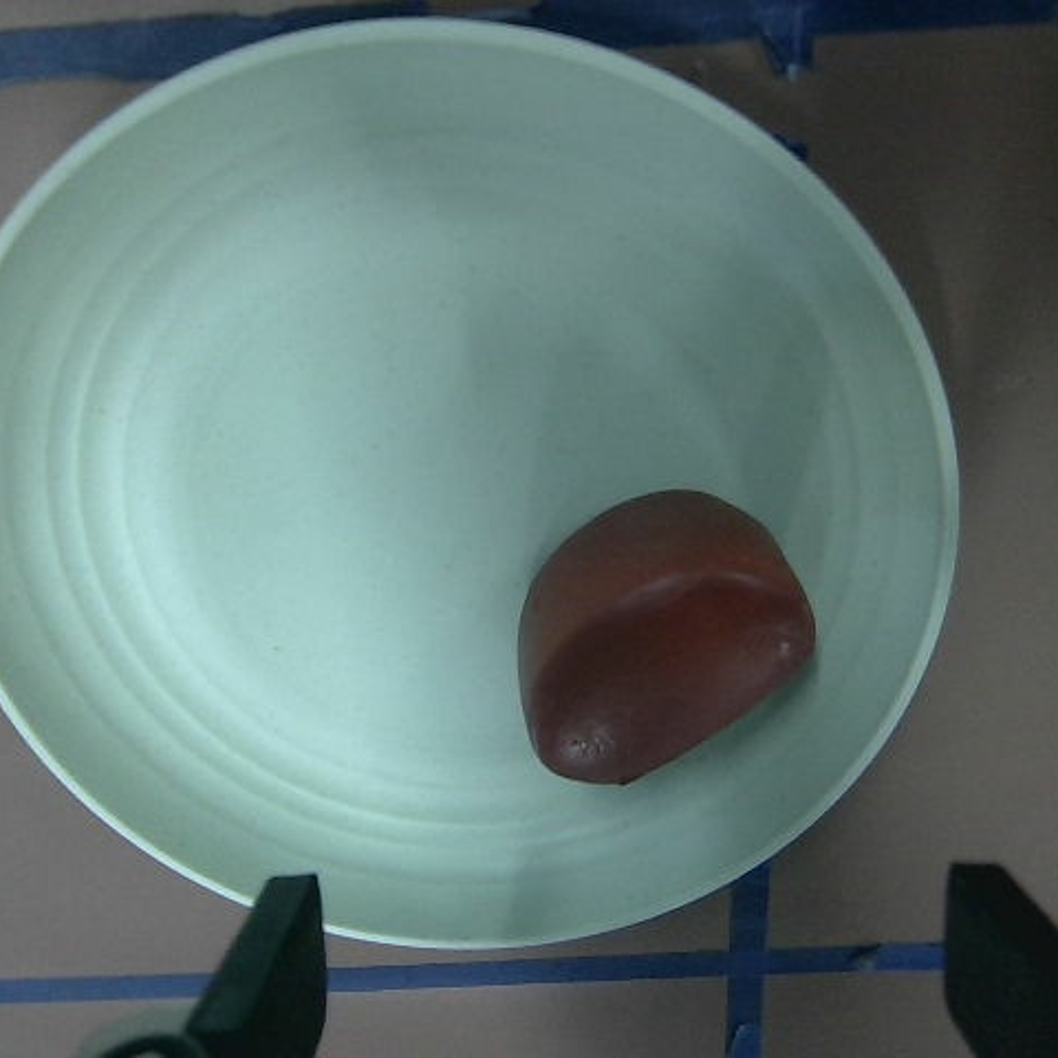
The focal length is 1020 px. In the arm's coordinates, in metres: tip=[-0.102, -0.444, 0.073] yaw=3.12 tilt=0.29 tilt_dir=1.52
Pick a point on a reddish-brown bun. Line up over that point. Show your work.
Reddish-brown bun: pixel (666, 638)
Spot straight below the gripper: (613, 734)
Gap right in the image: about 0.010 m
Gap up in the image: about 0.021 m
Image right, in the arm's axes = (cos(yaw), sin(yaw)) = (cos(3.12), sin(3.12)) = (-1.000, 0.022)
Image up, in the arm's axes = (-sin(yaw), cos(yaw)) = (-0.022, -1.000)
Move = gap right * image right + gap up * image up = 0.010 * (-1.000, 0.022) + 0.021 * (-0.022, -1.000) = (-0.010, -0.021) m
New position = tip + move = (-0.102, -0.444) + (-0.010, -0.021) = (-0.112, -0.465) m
Length of the move = sqrt((-0.010)^2 + (-0.021)^2) = 0.023 m
Lined up before moving (within 0.02 m)? 0.023 >= 0.02, so no
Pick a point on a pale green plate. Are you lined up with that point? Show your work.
Pale green plate: pixel (170, 444)
Spot straight below the gripper: (613, 734)
Gap right in the image: about -0.091 m
Gap up in the image: about 0.051 m
Image right, in the arm's axes = (cos(yaw), sin(yaw)) = (cos(3.12), sin(3.12)) = (-1.000, 0.022)
Image up, in the arm's axes = (-sin(yaw), cos(yaw)) = (-0.022, -1.000)
Move = gap right * image right + gap up * image up = -0.091 * (-1.000, 0.022) + 0.051 * (-0.022, -1.000) = (0.090, -0.053) m
New position = tip + move = (-0.102, -0.444) + (0.090, -0.053) = (-0.012, -0.497) m
Length of the move = sqrt(0.090^2 + (-0.053)^2) = 0.104 m
Lined up (within 0.02 m)? 0.104 >= 0.02, so no
